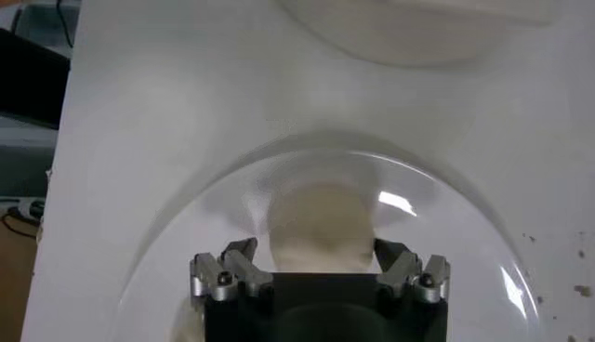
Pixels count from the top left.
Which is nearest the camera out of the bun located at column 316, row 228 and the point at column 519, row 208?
The bun located at column 316, row 228, I think.
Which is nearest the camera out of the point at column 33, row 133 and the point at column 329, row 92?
The point at column 329, row 92, I think.
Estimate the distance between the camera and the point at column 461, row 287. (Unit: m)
Depth: 0.246 metres.
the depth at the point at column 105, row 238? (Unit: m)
Depth: 0.244 metres.
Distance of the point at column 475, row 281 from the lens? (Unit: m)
Looks like 0.242 metres.
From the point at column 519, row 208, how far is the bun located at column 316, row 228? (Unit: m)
It comes to 0.182 metres.
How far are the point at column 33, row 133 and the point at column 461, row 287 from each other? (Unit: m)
Around 0.935 metres, point to point.
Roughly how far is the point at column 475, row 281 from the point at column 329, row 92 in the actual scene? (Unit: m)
Roughly 0.195 metres in a straight line.
